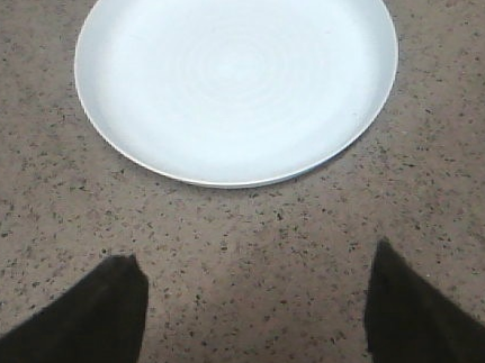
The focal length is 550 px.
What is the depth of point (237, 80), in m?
0.325
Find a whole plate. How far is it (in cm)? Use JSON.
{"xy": [236, 60], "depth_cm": 33.3}
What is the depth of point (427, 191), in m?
0.287
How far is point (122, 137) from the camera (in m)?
0.296
